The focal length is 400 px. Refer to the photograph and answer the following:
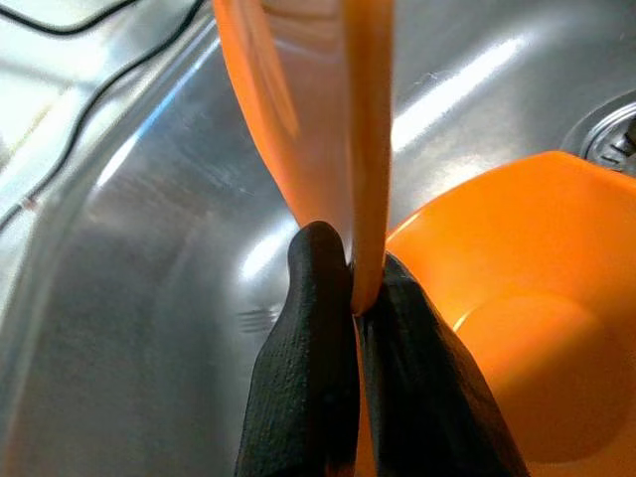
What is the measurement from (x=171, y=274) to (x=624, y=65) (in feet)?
1.26

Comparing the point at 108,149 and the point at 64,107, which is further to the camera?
the point at 64,107

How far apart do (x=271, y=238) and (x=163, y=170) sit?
0.390ft

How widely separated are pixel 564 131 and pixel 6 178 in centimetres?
50.5

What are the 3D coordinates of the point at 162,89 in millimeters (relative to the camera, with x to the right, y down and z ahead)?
(-120, -108, 308)

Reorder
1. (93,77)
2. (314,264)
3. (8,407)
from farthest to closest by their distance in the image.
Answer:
(93,77) → (8,407) → (314,264)

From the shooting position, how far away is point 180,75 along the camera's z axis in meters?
0.30

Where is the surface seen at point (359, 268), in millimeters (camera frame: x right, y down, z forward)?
(8, 8, 76)

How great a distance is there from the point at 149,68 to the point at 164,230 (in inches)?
5.86

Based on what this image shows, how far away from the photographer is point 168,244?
1.105 feet

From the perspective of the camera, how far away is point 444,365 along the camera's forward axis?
0.06m

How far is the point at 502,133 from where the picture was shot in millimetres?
321

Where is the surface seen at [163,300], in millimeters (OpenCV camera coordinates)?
(-127, 59, 325)

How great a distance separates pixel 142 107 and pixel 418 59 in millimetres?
237

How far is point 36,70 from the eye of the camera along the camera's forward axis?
355 mm

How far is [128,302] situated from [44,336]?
0.205 ft

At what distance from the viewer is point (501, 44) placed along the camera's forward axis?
0.34 meters

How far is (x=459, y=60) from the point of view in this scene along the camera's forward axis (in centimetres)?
35.1

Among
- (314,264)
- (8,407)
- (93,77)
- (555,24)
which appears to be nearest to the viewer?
(314,264)

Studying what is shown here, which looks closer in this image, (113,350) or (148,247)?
(113,350)

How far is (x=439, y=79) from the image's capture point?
0.36 meters

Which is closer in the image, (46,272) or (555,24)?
(46,272)

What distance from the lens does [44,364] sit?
0.23 metres
